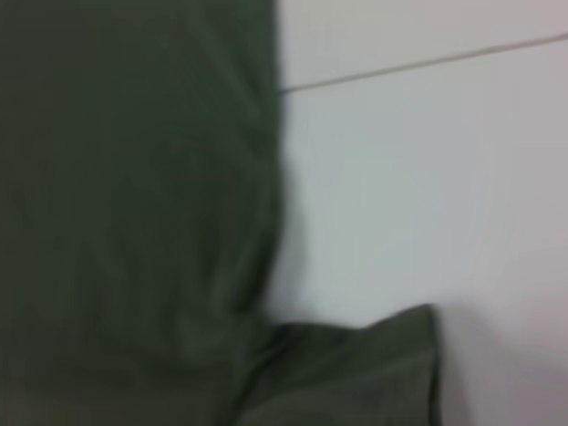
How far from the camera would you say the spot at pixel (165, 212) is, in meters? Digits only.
0.348
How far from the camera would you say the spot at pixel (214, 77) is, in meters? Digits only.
0.389
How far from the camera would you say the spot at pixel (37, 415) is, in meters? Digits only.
0.314
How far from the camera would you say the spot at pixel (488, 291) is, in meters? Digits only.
0.266
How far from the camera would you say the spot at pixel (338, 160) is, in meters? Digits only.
0.328
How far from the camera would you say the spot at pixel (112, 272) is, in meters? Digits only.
0.340
